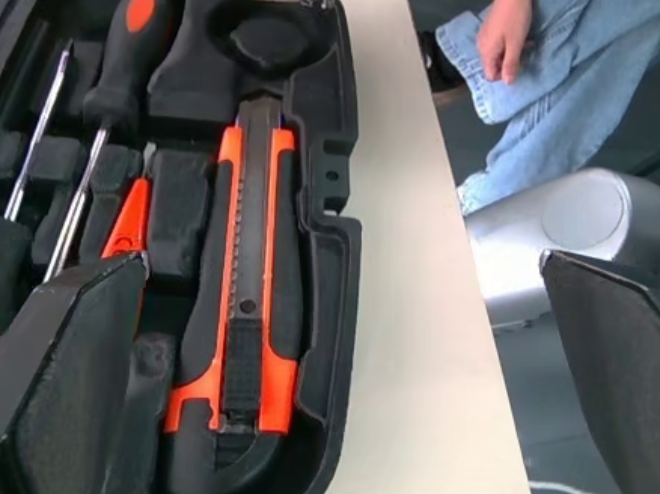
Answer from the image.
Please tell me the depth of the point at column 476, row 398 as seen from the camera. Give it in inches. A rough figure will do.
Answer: 8 in
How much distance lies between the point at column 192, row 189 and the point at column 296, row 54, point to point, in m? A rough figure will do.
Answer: 0.09 m
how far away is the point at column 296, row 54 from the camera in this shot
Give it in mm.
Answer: 267 mm
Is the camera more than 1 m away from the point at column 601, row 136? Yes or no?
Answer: no
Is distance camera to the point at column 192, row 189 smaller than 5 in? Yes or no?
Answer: no
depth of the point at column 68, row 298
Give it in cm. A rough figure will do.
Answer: 7 cm
